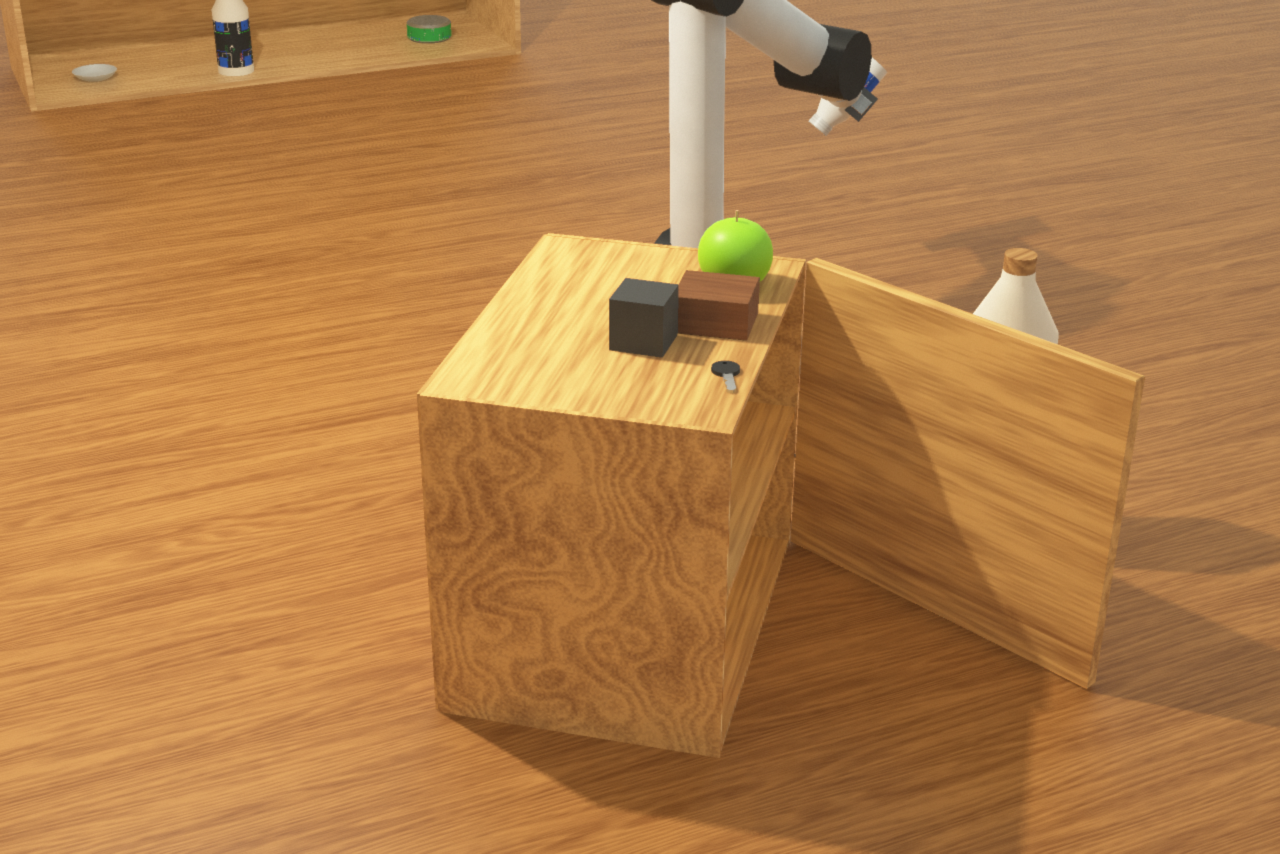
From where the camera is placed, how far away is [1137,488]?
6.060ft

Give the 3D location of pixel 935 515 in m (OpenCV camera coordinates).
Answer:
(0.272, 0.082, 1.589)

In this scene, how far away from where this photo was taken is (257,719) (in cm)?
148.6

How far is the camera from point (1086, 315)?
7.350 ft

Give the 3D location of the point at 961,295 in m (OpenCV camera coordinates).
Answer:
(0.428, -0.175, 2.294)

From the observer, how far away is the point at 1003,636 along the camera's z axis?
157.9cm

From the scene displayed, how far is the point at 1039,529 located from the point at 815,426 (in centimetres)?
25.4

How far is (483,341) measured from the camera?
1439 millimetres

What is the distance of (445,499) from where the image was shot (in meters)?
1.391

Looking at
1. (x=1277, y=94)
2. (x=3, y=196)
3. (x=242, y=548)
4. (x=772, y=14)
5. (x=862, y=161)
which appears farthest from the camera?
(x=1277, y=94)

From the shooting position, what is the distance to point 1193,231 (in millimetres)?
2503

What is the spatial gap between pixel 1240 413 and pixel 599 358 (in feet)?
3.082

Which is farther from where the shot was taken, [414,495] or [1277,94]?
[1277,94]

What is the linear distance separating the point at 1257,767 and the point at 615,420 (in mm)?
620

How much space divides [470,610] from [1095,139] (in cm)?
179.8

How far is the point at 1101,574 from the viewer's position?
1.474m

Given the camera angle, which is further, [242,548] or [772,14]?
[772,14]
